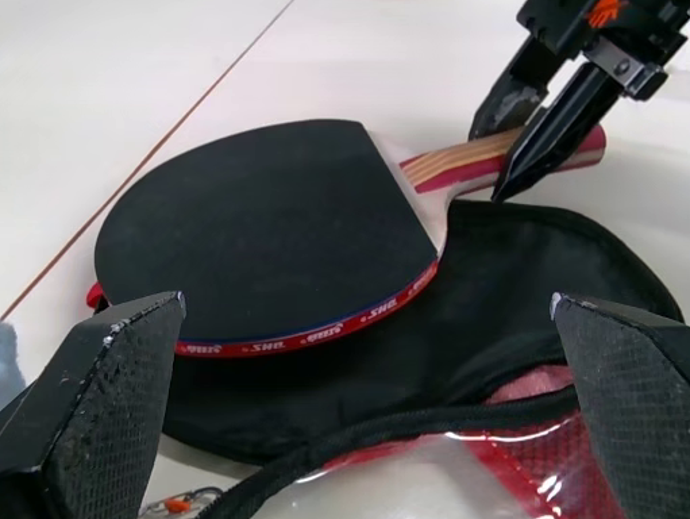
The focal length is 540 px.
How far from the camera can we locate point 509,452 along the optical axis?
0.690 ft

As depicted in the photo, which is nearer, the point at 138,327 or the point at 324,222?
the point at 138,327

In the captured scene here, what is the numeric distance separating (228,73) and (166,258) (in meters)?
0.242

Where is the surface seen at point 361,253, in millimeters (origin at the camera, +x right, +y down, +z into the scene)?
(7, -2, 227)

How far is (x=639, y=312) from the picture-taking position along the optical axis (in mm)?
88

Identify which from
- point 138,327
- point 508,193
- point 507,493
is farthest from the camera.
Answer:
point 508,193

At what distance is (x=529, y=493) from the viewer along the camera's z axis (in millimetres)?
200

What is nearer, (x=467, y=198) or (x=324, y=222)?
(x=324, y=222)

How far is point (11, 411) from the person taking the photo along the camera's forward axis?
0.208 ft

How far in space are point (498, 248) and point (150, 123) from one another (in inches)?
9.76

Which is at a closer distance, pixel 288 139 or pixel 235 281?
pixel 235 281

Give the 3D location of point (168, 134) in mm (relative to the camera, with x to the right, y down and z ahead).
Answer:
(-120, -85, 358)

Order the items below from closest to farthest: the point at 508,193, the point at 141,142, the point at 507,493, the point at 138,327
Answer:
the point at 138,327, the point at 507,493, the point at 508,193, the point at 141,142

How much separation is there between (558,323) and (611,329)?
2.0cm

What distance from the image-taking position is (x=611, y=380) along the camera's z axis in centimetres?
8.5

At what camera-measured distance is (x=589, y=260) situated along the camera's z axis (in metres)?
0.278

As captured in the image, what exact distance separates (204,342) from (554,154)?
0.593ft

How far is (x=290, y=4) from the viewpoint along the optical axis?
20.57 inches

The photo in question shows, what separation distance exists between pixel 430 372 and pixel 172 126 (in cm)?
25.1

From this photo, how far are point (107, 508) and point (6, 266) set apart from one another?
0.250 meters

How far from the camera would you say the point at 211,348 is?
200 mm

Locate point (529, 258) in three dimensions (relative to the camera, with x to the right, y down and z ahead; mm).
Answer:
(94, 0, 276)

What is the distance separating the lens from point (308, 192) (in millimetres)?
255
